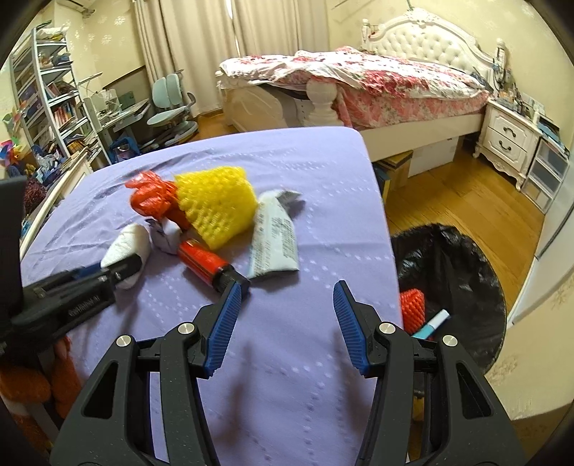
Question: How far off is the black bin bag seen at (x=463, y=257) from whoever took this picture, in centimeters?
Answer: About 28.6 centimeters.

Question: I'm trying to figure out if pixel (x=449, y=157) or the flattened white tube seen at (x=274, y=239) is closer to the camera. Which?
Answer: The flattened white tube seen at (x=274, y=239), it seems.

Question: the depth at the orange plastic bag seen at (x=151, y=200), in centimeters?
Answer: 16.3 centimeters or so.

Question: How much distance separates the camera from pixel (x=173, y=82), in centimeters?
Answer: Around 167.6 centimeters.

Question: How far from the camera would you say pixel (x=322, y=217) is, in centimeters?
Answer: It's roughly 19.4 centimeters from the lens.

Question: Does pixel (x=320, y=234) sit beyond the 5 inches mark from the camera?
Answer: yes

